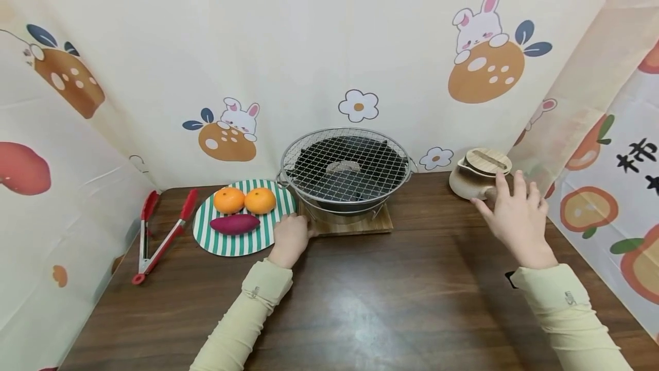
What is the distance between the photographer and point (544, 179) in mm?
577

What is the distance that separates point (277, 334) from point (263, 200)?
0.304 metres

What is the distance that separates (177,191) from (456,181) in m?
0.761

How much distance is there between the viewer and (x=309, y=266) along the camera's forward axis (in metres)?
0.513

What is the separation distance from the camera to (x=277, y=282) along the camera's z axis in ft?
1.224

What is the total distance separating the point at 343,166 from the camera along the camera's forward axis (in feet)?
1.595

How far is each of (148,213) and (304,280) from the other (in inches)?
16.84

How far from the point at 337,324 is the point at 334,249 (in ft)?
0.522

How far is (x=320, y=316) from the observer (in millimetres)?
442

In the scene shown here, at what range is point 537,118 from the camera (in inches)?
21.69

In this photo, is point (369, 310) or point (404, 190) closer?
point (369, 310)

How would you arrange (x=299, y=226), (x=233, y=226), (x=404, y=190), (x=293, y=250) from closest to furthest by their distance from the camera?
1. (x=293, y=250)
2. (x=299, y=226)
3. (x=233, y=226)
4. (x=404, y=190)

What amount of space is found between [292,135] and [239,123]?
124mm

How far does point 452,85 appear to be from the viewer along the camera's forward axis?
1.637 ft

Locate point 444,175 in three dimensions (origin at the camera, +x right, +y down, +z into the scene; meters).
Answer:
(0.334, -0.035, 0.693)

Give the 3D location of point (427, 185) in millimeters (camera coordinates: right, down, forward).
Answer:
(274, -2, 670)

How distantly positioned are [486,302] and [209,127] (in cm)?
69.2

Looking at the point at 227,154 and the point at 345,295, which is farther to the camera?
the point at 227,154

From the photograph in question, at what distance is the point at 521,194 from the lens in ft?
1.348

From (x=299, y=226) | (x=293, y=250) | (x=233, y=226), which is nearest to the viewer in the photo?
(x=293, y=250)

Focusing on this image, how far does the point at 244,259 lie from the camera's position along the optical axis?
525 mm

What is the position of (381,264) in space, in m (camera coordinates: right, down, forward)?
(0.111, 0.185, 0.509)
